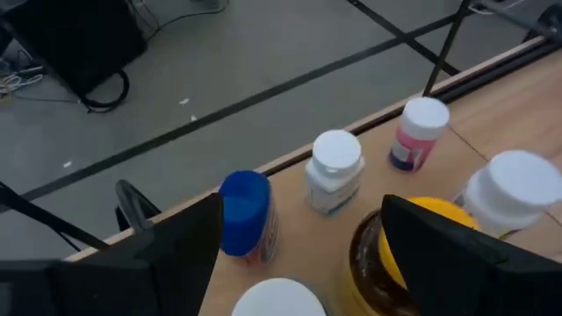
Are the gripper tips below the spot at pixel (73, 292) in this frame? No
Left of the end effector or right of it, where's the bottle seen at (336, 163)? Right
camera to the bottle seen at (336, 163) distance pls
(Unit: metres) 0.222 meters
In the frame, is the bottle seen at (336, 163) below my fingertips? No
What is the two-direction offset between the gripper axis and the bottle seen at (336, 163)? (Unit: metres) Right: 0.031 meters and down: 0.022 meters
